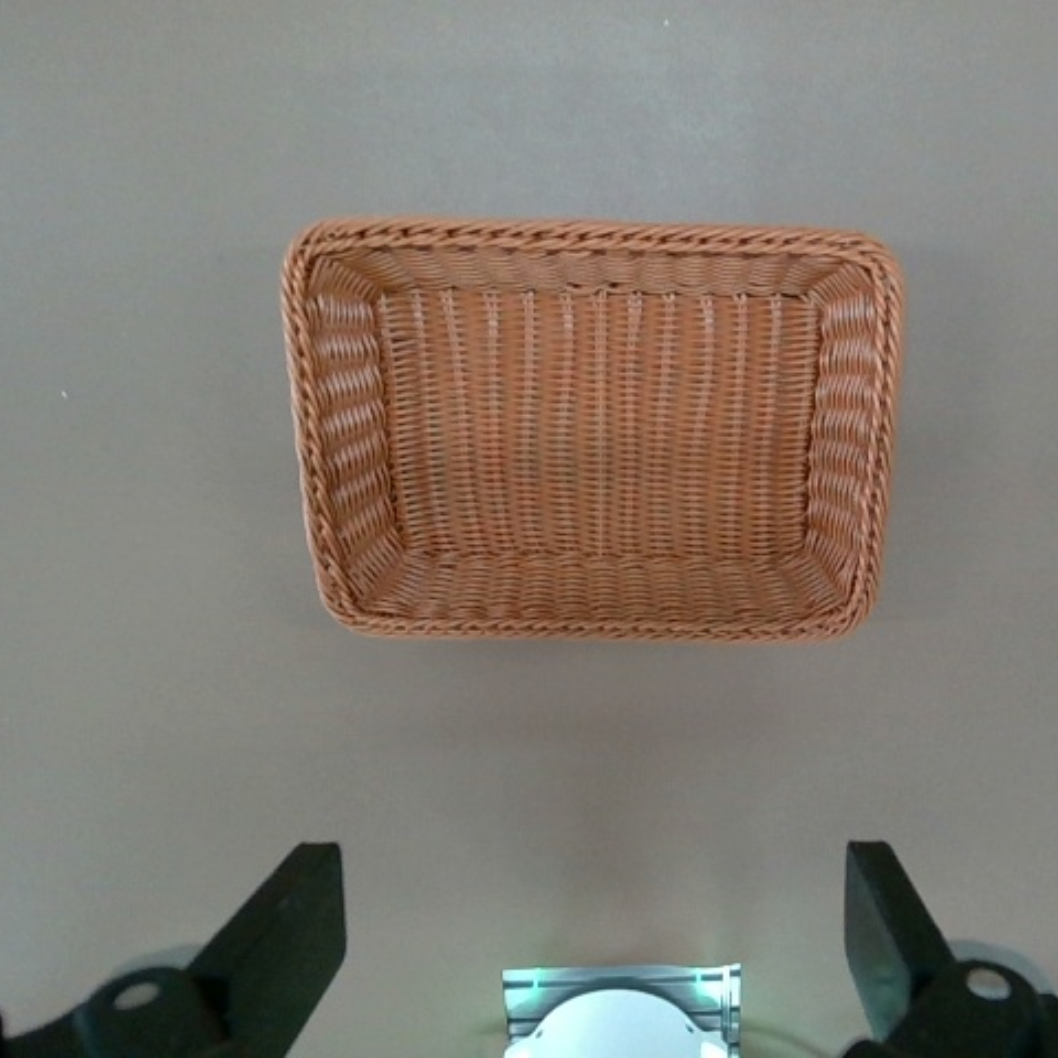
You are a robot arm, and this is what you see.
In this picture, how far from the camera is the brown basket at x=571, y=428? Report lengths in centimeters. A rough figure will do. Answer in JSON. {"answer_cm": 55}
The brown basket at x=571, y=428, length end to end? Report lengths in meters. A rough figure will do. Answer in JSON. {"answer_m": 0.34}
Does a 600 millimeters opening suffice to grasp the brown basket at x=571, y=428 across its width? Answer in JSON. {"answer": true}
